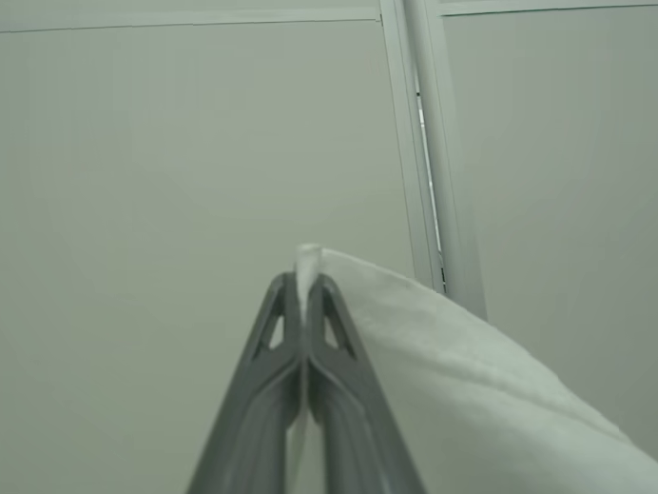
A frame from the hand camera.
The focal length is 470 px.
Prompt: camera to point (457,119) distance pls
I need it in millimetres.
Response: about 555 millimetres

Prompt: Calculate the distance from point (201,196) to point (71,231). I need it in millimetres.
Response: about 143 millimetres

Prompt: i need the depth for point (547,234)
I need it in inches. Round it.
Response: about 21 inches

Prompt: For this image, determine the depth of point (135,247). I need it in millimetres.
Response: about 491 millimetres

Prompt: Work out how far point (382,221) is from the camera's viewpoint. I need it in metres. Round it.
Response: about 0.52 metres

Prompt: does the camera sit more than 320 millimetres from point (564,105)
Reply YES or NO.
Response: YES

